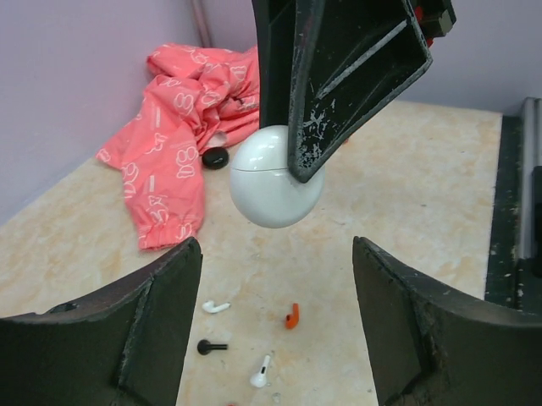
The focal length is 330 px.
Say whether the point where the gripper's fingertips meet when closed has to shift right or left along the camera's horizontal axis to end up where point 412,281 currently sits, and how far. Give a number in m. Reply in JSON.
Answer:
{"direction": "right", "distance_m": 0.040}

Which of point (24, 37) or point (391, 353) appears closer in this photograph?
point (391, 353)

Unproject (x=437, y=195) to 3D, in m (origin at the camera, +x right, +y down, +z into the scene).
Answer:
(0.233, -0.011, 0.474)

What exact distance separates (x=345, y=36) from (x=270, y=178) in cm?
6.6

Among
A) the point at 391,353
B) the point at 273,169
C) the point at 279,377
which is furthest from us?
the point at 279,377

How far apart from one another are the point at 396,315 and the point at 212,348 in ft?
0.99

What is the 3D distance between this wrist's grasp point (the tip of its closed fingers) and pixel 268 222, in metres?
0.01

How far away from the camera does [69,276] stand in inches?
17.89

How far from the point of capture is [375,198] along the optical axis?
487 millimetres

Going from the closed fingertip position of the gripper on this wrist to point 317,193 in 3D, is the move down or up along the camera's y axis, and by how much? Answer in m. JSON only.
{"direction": "up", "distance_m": 0.024}

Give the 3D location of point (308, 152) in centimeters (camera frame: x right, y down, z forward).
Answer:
(1.4, -2.2, 14.1)

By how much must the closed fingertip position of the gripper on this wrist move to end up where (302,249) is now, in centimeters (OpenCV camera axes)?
(3.5, 4.2, 28.9)

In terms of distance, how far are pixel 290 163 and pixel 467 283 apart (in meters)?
0.34

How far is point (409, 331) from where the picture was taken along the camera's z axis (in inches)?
3.32

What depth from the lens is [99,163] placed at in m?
0.64

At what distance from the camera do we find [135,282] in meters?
0.09

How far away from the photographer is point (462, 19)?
0.57m

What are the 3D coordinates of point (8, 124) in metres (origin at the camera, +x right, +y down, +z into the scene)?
(-0.434, -0.128, 0.532)

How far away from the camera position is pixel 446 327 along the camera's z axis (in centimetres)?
6.6

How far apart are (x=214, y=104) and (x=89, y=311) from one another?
58.2 centimetres

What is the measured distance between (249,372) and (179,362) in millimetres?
250

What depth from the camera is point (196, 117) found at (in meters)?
0.60

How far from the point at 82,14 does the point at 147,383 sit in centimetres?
70.1

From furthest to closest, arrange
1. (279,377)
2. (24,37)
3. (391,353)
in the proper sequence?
(24,37) > (279,377) > (391,353)

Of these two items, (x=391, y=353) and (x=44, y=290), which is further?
(x=44, y=290)

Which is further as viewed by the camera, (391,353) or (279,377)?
(279,377)

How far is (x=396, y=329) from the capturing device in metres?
0.09
